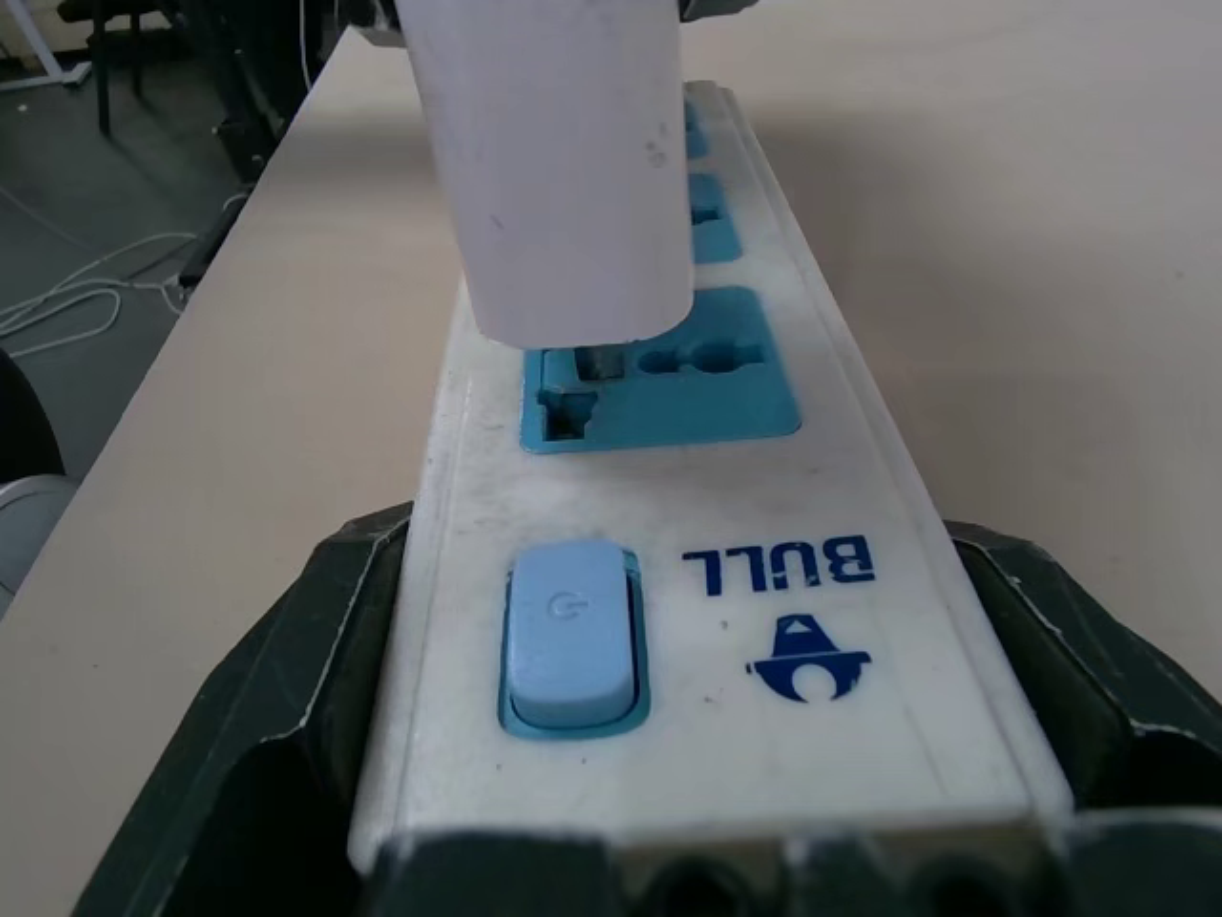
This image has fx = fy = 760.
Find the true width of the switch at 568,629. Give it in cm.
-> 1.1 cm
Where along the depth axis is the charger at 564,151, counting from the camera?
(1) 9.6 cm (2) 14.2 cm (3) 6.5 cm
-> (3) 6.5 cm
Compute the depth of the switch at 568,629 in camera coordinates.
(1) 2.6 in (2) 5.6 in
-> (1) 2.6 in
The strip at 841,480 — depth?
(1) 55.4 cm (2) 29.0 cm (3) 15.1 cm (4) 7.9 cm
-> (4) 7.9 cm
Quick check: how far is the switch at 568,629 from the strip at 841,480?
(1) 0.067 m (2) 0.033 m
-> (2) 0.033 m
